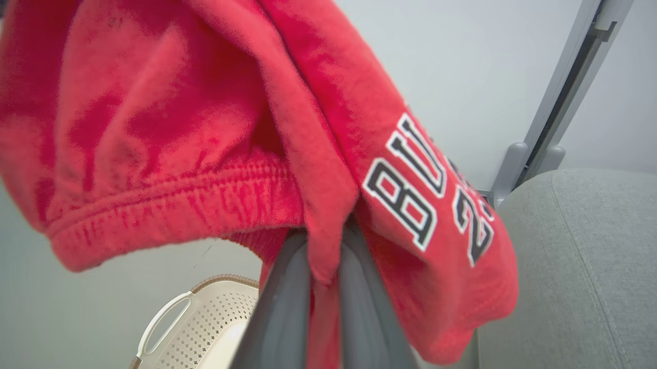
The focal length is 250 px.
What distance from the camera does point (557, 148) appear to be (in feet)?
1.84

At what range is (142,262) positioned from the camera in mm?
669

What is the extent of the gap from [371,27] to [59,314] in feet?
3.23

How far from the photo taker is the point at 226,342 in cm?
49.8

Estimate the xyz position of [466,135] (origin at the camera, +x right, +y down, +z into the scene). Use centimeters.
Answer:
(34.5, -12.0, 60.7)

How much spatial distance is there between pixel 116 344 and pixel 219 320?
0.794 feet

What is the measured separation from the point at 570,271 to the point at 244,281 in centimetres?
45.4

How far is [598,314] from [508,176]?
514 millimetres

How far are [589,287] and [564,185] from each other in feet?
0.53

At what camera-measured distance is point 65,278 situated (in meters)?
0.64

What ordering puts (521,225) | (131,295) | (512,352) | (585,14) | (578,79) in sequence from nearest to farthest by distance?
(512,352) → (521,225) → (585,14) → (578,79) → (131,295)

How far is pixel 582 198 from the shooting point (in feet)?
0.98

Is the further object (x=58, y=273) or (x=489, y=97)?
(x=58, y=273)

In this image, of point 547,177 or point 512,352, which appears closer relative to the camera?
point 512,352

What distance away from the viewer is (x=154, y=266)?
0.66 metres

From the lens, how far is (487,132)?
0.59 meters

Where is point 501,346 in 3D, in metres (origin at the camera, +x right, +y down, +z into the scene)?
(0.219, 0.203, 0.300)

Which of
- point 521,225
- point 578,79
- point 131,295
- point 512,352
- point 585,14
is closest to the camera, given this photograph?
point 512,352

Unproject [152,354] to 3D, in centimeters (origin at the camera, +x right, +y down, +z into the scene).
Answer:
(-27.0, 26.6, 37.4)

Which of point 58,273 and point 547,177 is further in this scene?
point 58,273

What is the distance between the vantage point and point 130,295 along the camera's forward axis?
595mm

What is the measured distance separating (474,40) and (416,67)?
0.387 feet

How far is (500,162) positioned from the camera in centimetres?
62.8
